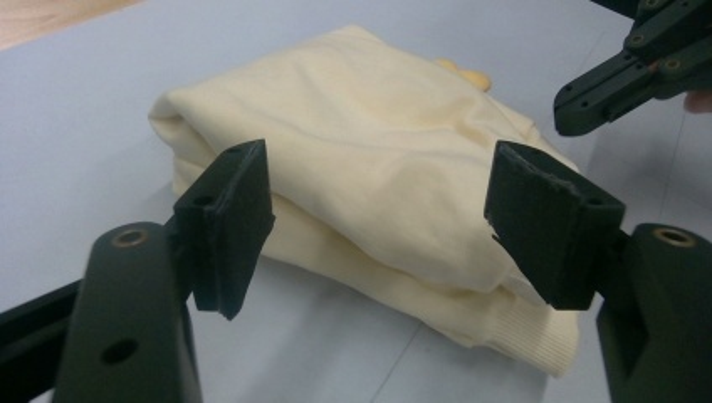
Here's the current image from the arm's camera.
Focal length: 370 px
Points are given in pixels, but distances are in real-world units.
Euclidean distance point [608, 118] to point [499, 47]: 7.3 in
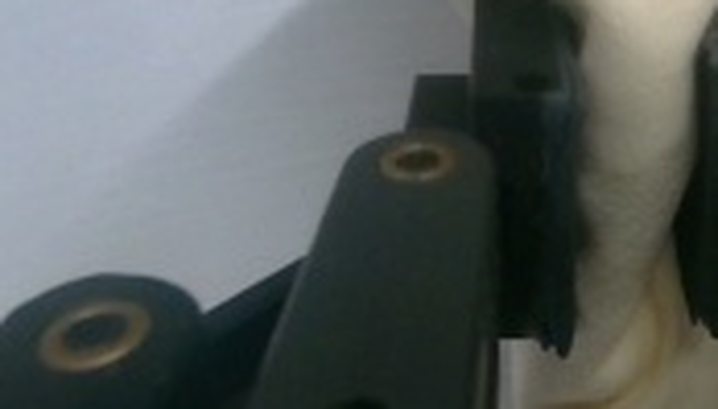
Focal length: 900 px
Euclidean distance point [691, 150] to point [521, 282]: 0.9 in
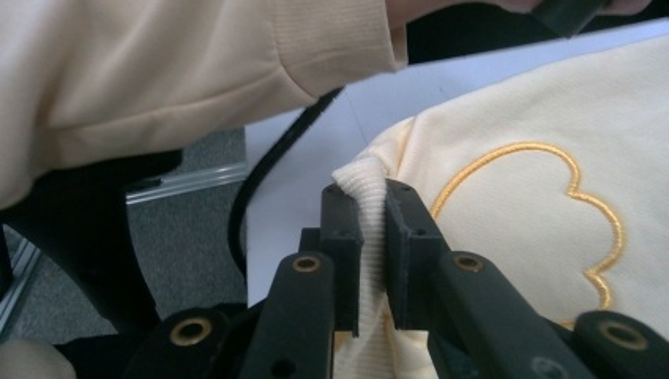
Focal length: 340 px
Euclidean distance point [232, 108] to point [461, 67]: 10.5 in
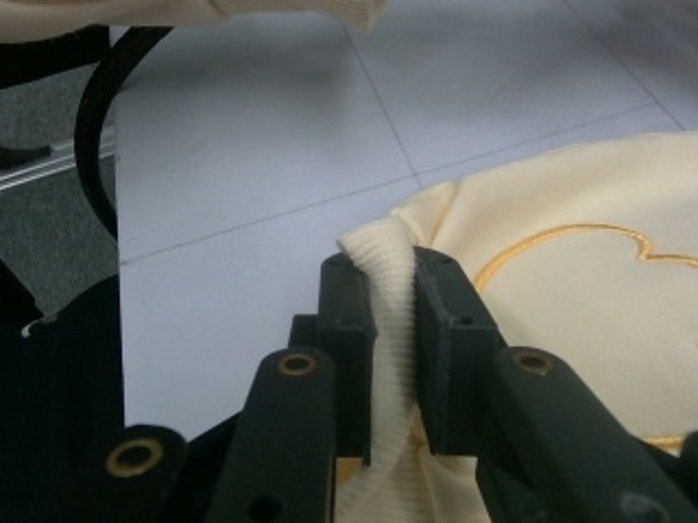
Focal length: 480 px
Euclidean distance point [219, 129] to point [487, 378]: 6.1 in
